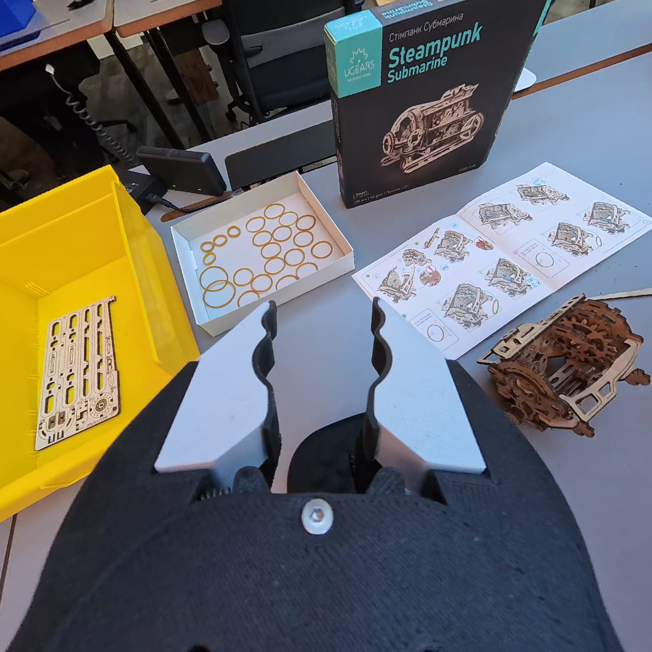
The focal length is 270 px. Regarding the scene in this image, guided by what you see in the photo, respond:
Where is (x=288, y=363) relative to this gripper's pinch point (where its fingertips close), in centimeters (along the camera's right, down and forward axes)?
(-3.8, 5.3, 13.4)

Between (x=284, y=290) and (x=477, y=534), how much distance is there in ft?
0.885

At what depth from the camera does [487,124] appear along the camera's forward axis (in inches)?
12.61

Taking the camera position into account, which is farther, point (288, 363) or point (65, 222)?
point (65, 222)

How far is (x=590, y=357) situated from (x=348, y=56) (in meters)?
0.311

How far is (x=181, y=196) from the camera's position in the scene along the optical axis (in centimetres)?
44.2

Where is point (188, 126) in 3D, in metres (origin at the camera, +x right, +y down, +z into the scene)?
(-1.033, -1.502, 2.056)

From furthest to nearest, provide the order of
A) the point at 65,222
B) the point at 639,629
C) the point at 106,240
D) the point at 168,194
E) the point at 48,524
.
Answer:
the point at 168,194 > the point at 106,240 > the point at 65,222 > the point at 48,524 > the point at 639,629

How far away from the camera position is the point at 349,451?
22.5 centimetres

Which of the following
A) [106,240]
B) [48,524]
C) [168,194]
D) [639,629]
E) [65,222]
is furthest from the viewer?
[168,194]

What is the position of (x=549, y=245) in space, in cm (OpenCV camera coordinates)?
(24.3, -8.8, 29.8)

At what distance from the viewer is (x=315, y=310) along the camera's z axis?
12.23 inches

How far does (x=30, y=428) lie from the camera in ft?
0.935

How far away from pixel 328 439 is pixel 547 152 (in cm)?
46.2

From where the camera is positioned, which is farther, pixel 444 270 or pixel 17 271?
pixel 17 271

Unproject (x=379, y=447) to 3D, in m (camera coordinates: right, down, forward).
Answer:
(0.014, 0.032, 0.072)

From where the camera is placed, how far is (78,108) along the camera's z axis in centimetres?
120.7

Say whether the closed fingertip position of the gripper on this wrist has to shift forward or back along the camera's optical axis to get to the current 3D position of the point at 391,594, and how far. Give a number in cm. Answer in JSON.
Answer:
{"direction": "back", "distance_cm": 11.1}

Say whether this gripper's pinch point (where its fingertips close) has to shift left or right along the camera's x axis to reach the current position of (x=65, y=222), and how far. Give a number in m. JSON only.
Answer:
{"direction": "left", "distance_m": 0.314}

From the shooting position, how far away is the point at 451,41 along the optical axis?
0.241m

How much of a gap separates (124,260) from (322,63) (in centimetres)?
123.4

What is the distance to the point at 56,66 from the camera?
109.4cm

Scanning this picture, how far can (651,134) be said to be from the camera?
354 mm

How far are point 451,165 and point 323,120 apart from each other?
0.256 meters

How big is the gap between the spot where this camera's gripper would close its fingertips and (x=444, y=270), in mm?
203

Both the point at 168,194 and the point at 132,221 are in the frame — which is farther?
the point at 168,194

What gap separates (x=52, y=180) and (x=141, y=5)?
1533mm
